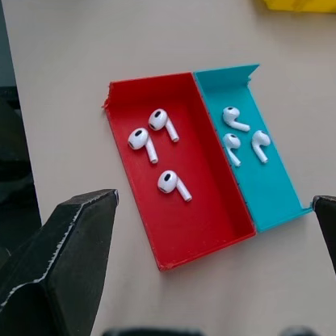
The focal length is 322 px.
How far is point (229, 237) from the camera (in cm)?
26.3
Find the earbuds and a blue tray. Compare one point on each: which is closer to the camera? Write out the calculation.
Earbuds: pixel (139, 139), depth ≈ 25.8 cm
Blue tray: pixel (276, 198), depth ≈ 29.2 cm
Compare the depths: 25.8 < 29.2
Closer to the camera: earbuds
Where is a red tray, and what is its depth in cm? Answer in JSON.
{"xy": [207, 223], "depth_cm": 26.3}
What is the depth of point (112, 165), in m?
0.258
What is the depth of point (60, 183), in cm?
24.1
